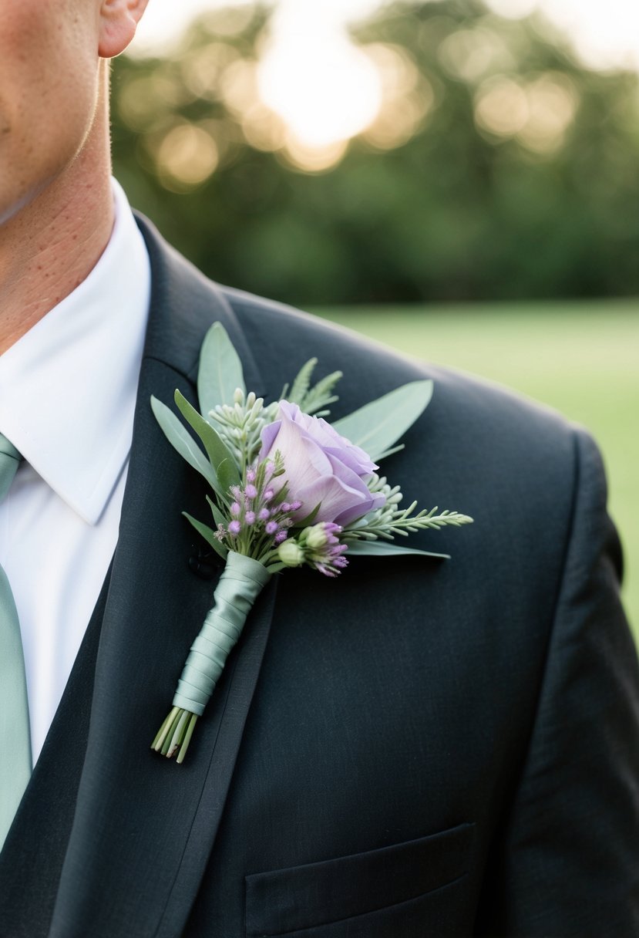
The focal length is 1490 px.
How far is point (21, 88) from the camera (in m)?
0.648
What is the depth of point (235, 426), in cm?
64.0
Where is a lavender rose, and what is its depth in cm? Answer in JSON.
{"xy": [320, 467], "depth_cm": 60.9}
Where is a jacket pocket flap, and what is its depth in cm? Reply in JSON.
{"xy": [353, 884], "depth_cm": 64.0}
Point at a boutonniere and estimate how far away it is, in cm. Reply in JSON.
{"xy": [282, 499], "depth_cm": 62.2}
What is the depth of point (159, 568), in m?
0.642
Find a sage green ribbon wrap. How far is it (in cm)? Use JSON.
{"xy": [220, 631], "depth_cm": 63.1}
